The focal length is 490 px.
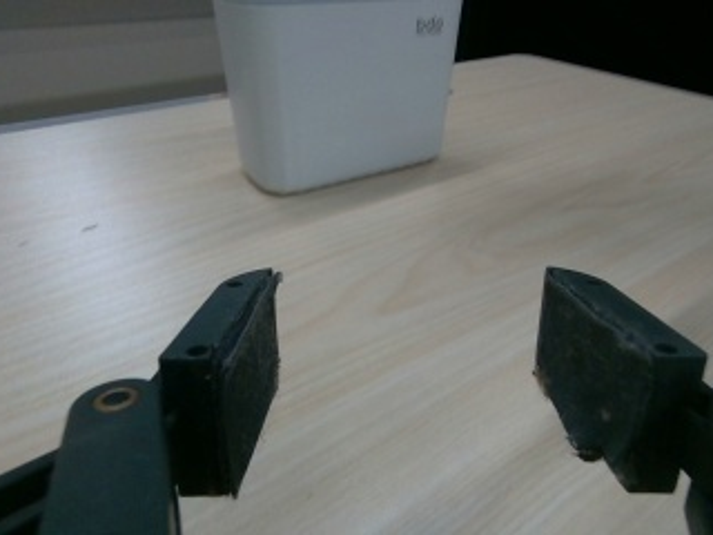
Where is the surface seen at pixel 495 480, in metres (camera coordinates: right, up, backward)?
(0.045, -0.068, -0.153)

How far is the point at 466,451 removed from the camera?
0.161 m

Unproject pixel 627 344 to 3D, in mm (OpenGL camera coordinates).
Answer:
(40, -11, -71)

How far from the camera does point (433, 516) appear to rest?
14.3 cm

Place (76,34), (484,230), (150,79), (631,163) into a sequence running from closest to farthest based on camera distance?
(484,230), (631,163), (76,34), (150,79)

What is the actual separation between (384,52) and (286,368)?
7.78 inches

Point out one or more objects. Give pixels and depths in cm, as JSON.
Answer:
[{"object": "holder", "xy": [339, 85], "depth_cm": 28.3}]

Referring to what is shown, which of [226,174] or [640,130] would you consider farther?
[640,130]

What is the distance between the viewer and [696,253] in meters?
0.264

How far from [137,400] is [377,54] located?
0.264 meters

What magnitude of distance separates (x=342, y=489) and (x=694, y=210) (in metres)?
0.293

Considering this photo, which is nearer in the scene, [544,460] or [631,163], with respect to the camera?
[544,460]

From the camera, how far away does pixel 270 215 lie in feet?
0.956

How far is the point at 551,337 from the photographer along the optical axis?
0.095 metres

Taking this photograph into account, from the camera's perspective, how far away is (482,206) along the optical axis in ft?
0.998

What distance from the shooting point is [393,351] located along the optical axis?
0.200 meters

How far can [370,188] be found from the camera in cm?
32.1

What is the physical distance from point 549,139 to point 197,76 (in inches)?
54.31
